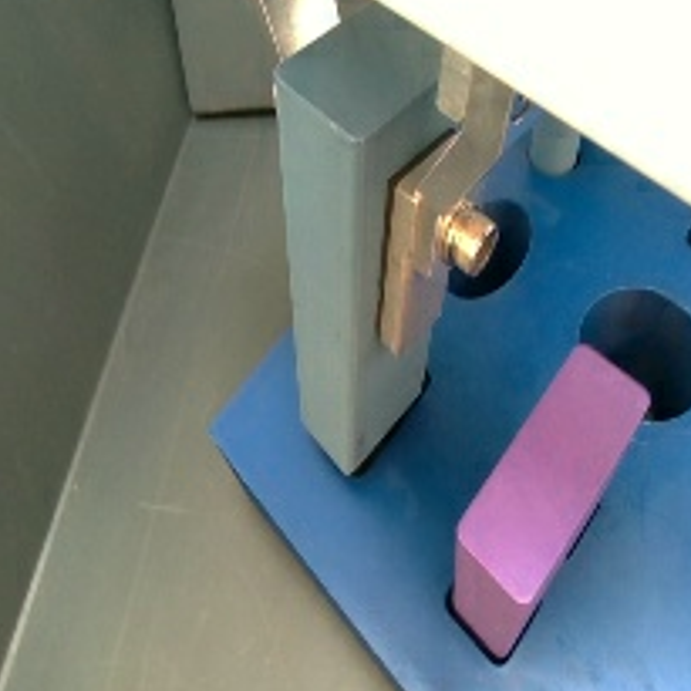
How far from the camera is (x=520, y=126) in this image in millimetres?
252

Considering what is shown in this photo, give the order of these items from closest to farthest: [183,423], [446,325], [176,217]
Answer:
[446,325]
[183,423]
[176,217]

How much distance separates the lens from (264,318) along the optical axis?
0.957 ft

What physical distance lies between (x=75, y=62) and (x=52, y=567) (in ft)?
0.674

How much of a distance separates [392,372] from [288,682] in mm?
111

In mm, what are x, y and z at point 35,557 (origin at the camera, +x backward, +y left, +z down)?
(-248, 152, 78)

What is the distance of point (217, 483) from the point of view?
25.3 centimetres

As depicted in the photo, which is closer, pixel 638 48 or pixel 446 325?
pixel 638 48

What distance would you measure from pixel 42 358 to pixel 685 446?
0.923ft

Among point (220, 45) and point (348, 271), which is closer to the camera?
point (348, 271)

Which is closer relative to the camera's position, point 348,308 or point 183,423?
point 348,308

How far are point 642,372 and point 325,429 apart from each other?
14.0 centimetres

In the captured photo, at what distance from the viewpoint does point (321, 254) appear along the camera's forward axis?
13.5cm

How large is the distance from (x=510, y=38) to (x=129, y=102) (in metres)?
0.309

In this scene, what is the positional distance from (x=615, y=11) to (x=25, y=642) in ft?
0.920

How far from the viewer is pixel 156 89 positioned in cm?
34.8

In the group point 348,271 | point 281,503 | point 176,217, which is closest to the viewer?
point 348,271

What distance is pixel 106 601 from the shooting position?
0.773 ft

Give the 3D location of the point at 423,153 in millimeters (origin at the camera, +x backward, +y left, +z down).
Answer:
(-125, -18, -33)

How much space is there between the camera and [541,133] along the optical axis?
9.01 inches

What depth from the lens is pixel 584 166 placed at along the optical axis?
234 millimetres

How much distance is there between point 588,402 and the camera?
0.437ft

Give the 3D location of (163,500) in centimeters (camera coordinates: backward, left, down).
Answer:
(-25.4, 8.9, 5.7)
